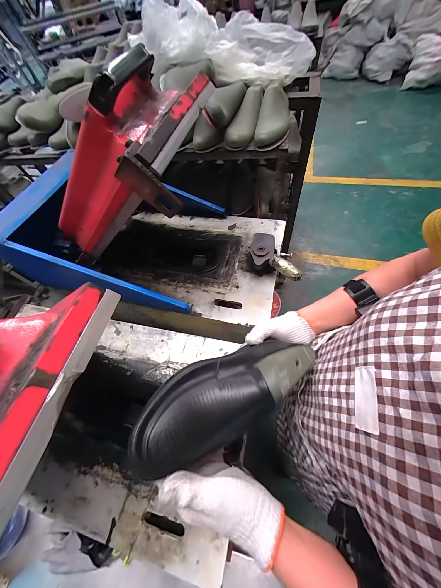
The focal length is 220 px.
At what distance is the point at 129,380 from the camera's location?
540 mm

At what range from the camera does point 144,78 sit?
0.361m

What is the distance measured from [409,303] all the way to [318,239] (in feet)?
5.636

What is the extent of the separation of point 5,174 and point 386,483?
2.520 m

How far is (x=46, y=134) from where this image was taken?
741 millimetres

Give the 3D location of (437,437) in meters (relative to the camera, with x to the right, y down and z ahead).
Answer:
(0.159, 0.105, 0.162)

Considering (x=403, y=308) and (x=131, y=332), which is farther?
(x=131, y=332)

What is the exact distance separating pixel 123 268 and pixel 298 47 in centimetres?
84.2

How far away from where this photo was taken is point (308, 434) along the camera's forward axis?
1.031 ft

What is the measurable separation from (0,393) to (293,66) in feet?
3.165

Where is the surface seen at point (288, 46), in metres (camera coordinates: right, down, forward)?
(0.201, -0.736, 0.611)

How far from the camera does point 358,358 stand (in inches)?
9.66

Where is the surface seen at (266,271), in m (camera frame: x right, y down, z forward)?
(0.136, -0.068, 0.634)

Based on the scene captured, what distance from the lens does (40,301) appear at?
5.845 ft

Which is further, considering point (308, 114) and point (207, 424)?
point (308, 114)

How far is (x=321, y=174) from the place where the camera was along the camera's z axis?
231.9cm

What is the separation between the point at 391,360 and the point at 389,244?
196.1cm

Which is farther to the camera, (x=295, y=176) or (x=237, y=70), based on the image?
(x=295, y=176)

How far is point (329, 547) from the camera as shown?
0.249 meters

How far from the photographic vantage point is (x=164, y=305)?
589 millimetres

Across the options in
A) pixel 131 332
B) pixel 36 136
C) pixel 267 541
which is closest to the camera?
pixel 267 541

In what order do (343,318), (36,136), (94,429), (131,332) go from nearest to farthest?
(343,318) < (94,429) < (131,332) < (36,136)
